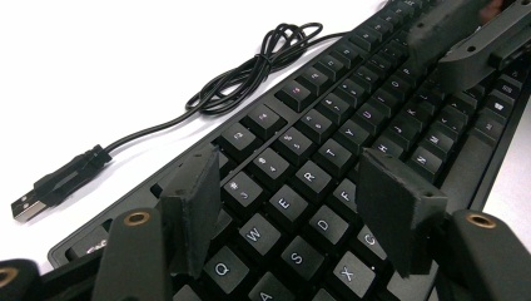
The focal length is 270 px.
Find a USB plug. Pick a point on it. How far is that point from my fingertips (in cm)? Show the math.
Where the fingertips would meet: at (288, 168), depth ≈ 11.4 cm
USB plug: at (59, 183), depth ≈ 12.8 cm
Forward = object depth - fingertip depth = 12.8 - 11.4 = 1.4 cm
Right of the fingertips ≈ -10.7 cm
Down from the fingertips ≈ 0.8 cm
Total distance = √(forward² + right² + down²) = √(1.4² + (-10.7)² + 0.8²) = 10.8 cm
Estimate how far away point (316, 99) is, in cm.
16.5
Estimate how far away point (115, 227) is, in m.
0.061
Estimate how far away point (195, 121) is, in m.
0.168
